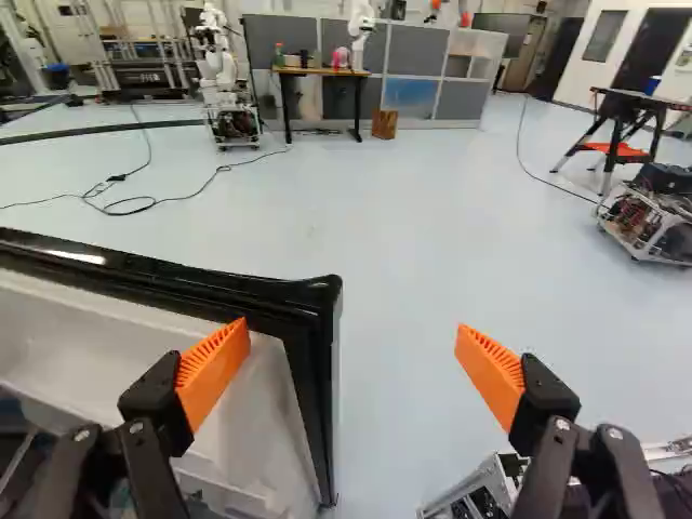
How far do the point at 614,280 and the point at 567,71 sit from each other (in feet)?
27.738

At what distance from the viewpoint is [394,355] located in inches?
40.31

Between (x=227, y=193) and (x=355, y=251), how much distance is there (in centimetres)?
127.8

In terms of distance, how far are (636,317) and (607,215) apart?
968 mm

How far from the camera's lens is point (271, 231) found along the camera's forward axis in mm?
1680

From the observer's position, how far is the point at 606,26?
568.1 centimetres

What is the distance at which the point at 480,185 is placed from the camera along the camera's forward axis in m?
2.467

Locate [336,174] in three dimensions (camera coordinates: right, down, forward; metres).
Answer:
(-0.195, -0.929, 2.494)

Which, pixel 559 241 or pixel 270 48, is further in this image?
pixel 270 48

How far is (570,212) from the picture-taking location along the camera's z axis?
2.143 m

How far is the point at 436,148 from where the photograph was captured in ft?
10.942

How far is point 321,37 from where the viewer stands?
9.743ft

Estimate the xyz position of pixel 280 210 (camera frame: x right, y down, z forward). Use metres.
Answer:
(-0.567, -0.448, 1.915)

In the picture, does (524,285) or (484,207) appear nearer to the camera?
(524,285)

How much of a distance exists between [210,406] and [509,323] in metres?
1.350

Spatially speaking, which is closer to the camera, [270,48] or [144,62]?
[270,48]

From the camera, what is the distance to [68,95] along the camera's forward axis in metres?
4.473
